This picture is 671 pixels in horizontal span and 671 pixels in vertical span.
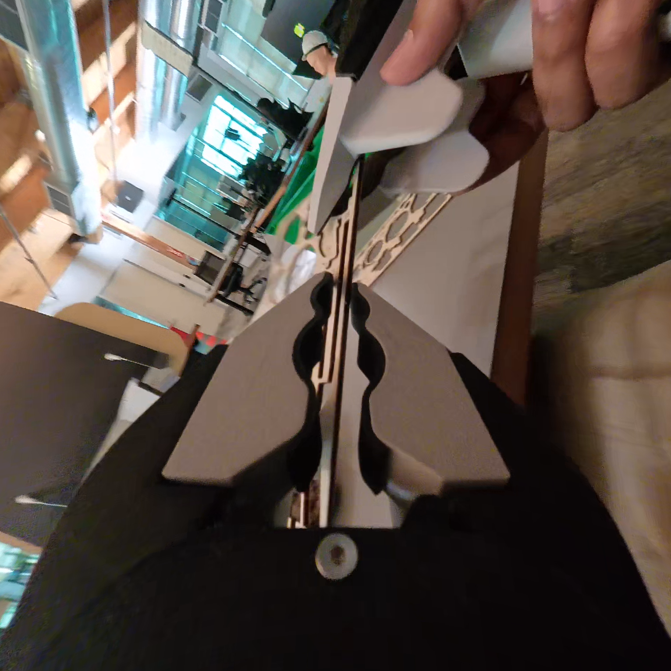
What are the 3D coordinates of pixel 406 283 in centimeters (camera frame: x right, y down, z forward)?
(6.8, -5.0, 32.5)

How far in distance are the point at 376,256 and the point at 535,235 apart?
0.648 feet

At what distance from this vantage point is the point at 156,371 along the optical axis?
56.5 centimetres

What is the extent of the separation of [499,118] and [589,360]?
0.480ft

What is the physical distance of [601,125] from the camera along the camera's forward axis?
112.8 cm

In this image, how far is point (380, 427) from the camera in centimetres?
7.5

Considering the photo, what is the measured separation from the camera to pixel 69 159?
3.90 metres

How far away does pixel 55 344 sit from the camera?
588 millimetres

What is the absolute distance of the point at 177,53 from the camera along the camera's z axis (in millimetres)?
2359

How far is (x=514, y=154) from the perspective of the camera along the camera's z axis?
16.8 centimetres

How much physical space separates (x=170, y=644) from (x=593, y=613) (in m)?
0.05

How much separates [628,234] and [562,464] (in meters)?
1.17

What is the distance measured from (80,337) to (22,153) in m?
5.04

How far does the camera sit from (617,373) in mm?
191

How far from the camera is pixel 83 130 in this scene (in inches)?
148.32

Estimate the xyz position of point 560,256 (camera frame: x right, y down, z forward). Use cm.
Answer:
(70.4, -25.2, 106.6)

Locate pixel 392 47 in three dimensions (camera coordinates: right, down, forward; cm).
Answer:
(2.4, -11.8, 13.6)

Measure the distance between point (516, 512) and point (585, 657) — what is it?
0.063 ft
